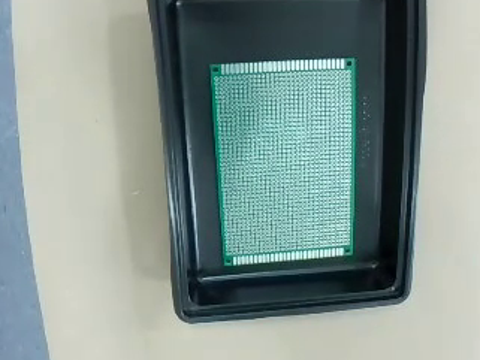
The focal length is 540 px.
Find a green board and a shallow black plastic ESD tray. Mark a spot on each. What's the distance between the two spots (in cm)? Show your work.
Green board: at (284, 114), depth: about 29.0 cm
Shallow black plastic ESD tray: at (216, 15), depth: about 26.7 cm
Gap across the image: about 6.1 cm
Depth gap = 29.0 - 26.7 = 2.3 cm
Distance = sqrt(gap across the image^2 + depth gap^2) = sqrt(6.1^2 + 2.3^2) = 6.5 cm
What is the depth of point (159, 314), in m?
0.34
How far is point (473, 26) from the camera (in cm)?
27.8
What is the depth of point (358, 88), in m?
0.29
